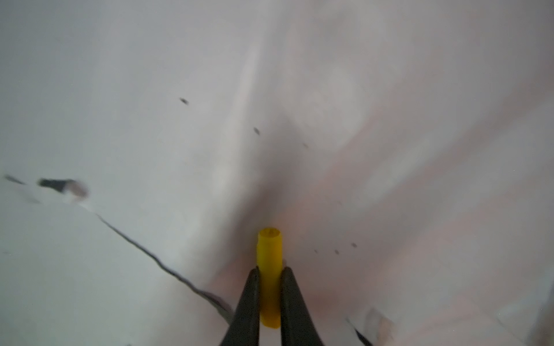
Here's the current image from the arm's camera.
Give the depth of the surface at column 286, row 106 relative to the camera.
approx. 87 mm
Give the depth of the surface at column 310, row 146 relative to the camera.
approx. 90 mm
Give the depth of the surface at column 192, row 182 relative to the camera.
approx. 94 mm
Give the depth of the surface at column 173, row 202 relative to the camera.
approx. 96 mm
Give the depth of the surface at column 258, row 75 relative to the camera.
approx. 85 mm
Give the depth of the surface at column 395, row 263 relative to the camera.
approx. 97 mm
